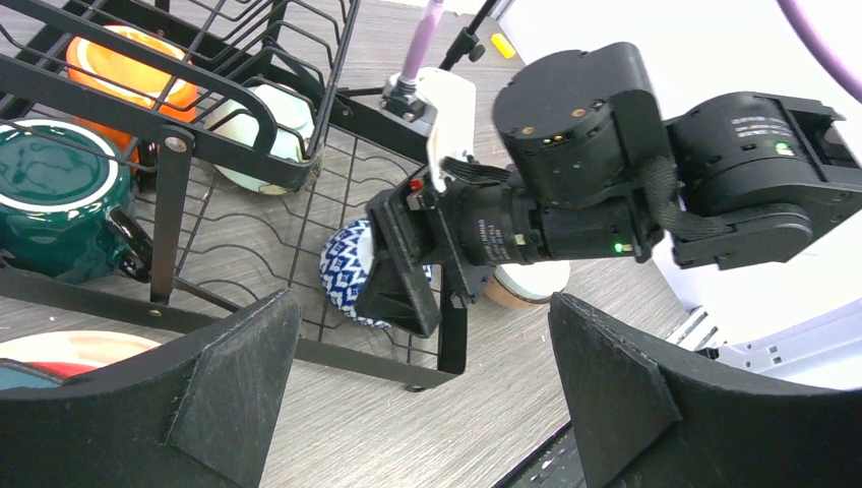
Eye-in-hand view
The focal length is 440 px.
Prompt: Which is farther from the robot gripper's fingertips: the dish rack at [238, 239], or the green mug at [73, 238]?
Response: The dish rack

Prompt: Considering only the image's vertical axis, to reach the orange mug at [90, 58], which way does the dish rack at [238, 239] need to move?
Response: Up

Prompt: In the picture, would the dish rack at [238, 239] be moved right or left to get to the orange mug at [90, 58]?
Response: Left

